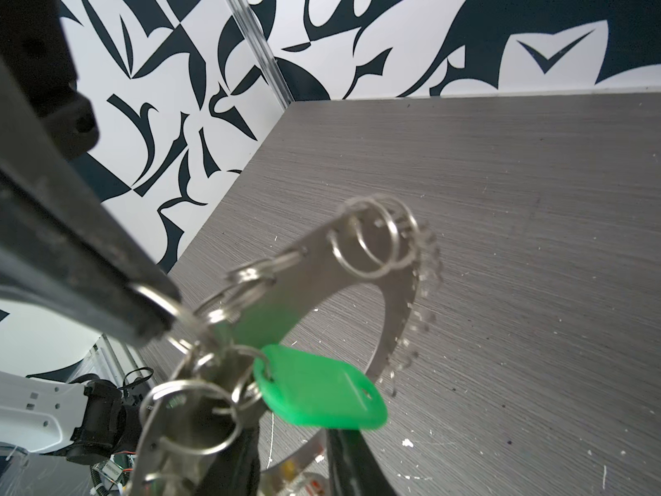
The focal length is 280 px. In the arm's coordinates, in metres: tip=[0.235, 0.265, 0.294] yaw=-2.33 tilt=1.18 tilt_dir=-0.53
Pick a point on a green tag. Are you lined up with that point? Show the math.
Green tag: at (337, 400)
Where the gripper would land, going straight down: (291, 409)
Error right in the image ~ 0.022 m
Error up in the image ~ -0.001 m
Image right, in the arm's axes = (cos(yaw), sin(yaw)) = (cos(-2.33), sin(-2.33)) = (-0.688, -0.725)
Image up, in the arm's axes = (-sin(yaw), cos(yaw)) = (0.725, -0.688)
Move = error right * image right + error up * image up = 0.022 * (-0.688, -0.725) + (-0.001) * (0.725, -0.688) = (-0.016, -0.015) m
Target = tip + move = (0.235, 0.265) + (-0.016, -0.015) = (0.219, 0.250) m
Distance to move = sqrt((-0.016)**2 + (-0.015)**2) = 0.022 m
Lined up (within 0.02 m)? 0.022 >= 0.02, so no
